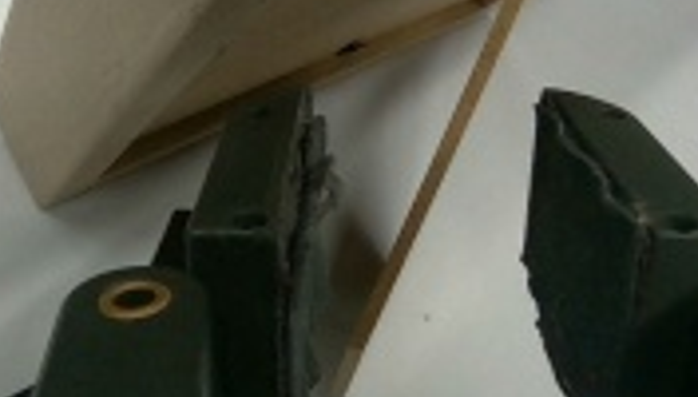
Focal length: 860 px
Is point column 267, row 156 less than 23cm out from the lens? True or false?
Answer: True.
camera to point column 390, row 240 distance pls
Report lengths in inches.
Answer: 6.9in.
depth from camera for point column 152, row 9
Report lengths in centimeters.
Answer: 7.9cm.
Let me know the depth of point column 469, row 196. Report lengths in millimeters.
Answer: 186mm.
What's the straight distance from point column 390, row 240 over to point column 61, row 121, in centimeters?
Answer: 7.1cm.
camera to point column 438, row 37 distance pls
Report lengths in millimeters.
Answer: 208mm.
